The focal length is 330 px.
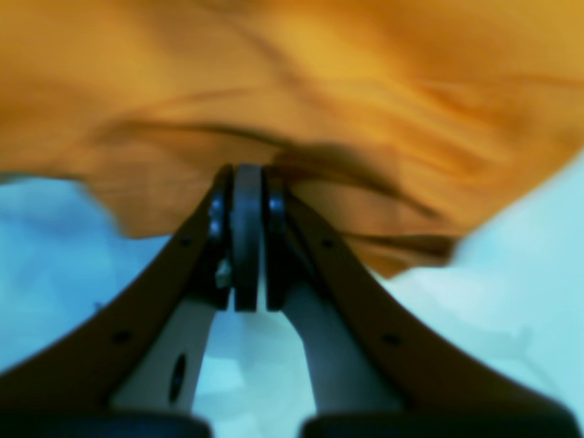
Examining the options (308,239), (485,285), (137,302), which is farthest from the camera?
(485,285)

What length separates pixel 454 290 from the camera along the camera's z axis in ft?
0.431

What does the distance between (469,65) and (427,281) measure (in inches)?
2.90

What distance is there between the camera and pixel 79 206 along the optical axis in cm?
11.9

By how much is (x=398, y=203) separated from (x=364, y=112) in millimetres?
33

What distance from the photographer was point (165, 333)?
0.058 meters

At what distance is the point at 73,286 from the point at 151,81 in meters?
0.090

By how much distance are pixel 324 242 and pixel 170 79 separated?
0.243ft

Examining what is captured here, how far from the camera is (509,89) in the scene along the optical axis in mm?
110

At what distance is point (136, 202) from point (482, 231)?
12.4 cm

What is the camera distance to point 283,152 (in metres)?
0.115

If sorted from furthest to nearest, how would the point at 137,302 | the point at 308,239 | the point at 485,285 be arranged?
the point at 485,285 > the point at 308,239 > the point at 137,302

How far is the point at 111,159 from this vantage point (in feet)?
0.372

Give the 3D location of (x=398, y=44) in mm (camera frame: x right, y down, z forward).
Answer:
(32, -53, 105)

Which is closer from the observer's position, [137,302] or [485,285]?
[137,302]

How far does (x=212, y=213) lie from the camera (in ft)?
0.297

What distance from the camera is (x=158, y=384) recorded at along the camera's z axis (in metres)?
0.057

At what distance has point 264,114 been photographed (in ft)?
0.365

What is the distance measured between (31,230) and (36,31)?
0.073 m

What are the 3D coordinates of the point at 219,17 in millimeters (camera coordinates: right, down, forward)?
(-22, -62, 100)

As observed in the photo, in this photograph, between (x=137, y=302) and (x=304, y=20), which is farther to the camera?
(x=304, y=20)

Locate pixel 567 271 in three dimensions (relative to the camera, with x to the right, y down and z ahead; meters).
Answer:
(0.096, 0.019, 0.128)

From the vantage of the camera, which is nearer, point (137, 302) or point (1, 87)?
point (137, 302)
